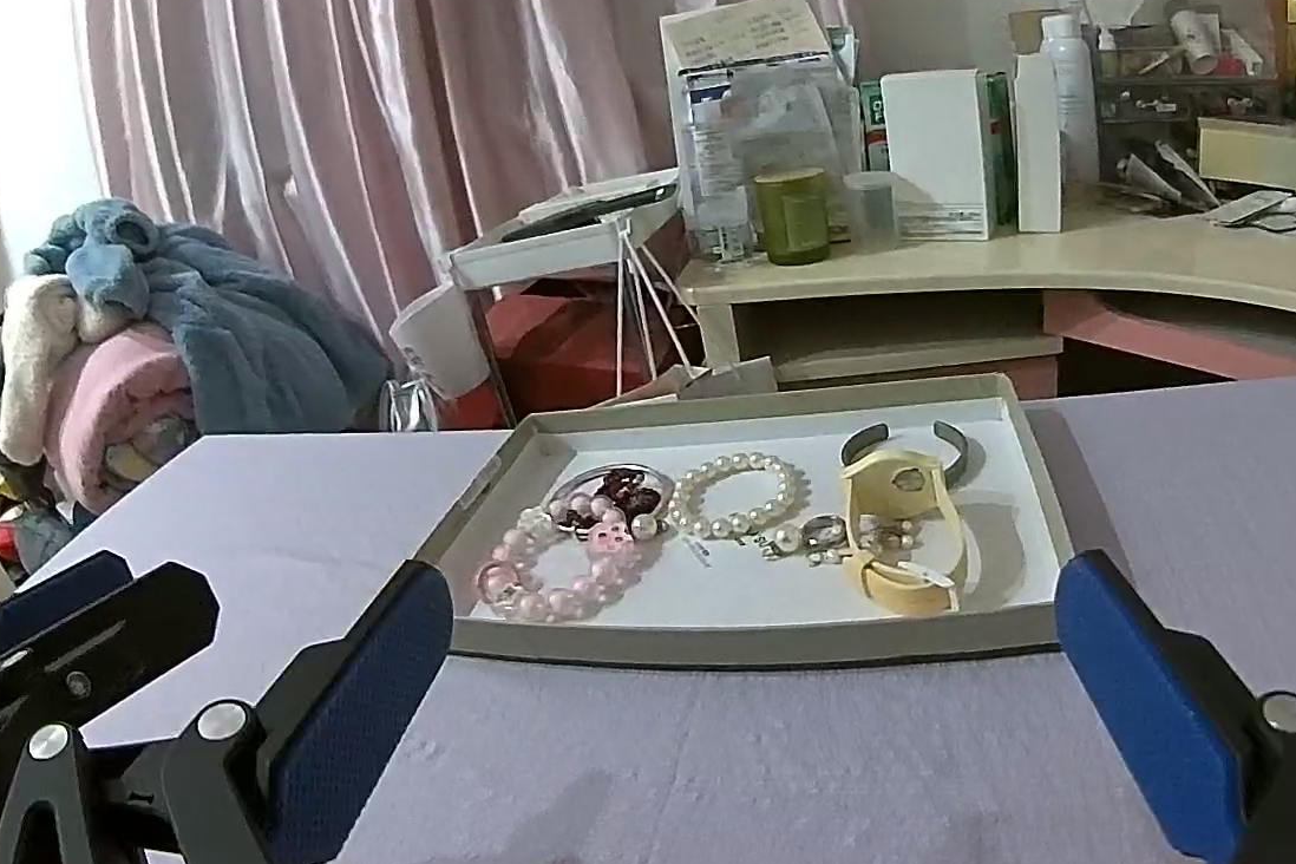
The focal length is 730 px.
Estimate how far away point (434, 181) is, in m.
1.053
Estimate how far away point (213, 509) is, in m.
0.452
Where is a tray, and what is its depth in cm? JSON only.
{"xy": [727, 633], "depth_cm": 25.4}
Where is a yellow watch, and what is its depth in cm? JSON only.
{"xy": [890, 484], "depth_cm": 32.5}
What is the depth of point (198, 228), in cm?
106.0
